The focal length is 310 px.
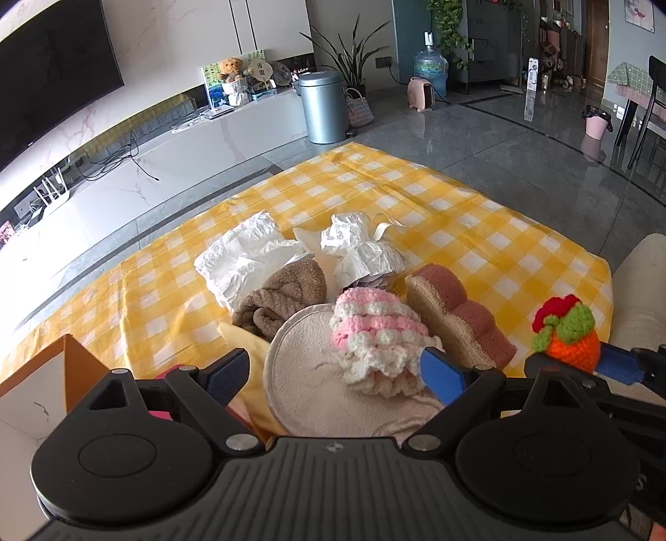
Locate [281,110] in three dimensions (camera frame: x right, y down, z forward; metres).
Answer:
(-0.297, -0.933, 1.549)

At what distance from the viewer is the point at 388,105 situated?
1965mm

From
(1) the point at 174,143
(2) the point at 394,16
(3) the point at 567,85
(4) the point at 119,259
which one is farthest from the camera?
(3) the point at 567,85

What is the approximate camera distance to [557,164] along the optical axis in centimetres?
126.6

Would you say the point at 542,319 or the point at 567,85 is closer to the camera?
the point at 542,319

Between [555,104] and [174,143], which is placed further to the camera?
[555,104]

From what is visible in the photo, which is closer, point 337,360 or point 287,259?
point 337,360

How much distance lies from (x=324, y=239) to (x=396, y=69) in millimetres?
2400

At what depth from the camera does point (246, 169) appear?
59.89 inches

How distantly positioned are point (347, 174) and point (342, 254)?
251mm

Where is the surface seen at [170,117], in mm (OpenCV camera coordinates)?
(-927, -911, 1418)

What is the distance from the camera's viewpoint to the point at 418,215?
426 mm

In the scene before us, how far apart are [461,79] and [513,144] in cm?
114.1

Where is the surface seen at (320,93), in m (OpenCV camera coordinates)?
(-0.071, -0.944, 1.401)

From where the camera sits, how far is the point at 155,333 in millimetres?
338

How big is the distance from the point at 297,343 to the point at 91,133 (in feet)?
5.801

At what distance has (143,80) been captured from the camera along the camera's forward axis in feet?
3.842

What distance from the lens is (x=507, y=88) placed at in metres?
2.320

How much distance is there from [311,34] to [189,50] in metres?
0.781

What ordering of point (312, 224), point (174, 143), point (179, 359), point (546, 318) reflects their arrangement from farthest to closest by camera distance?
point (174, 143), point (312, 224), point (179, 359), point (546, 318)

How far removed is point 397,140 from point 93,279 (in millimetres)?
1671

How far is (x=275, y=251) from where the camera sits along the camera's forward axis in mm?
345

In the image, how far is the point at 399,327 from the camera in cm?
23.1
